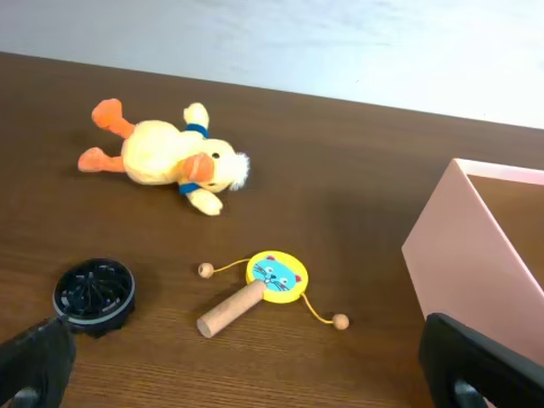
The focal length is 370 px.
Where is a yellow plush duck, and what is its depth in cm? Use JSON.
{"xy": [169, 156], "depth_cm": 33.7}
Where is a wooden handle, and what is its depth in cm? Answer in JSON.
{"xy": [223, 313], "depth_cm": 25.1}
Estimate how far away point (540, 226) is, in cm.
31.3
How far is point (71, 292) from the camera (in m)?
0.240
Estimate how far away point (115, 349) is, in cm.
23.8
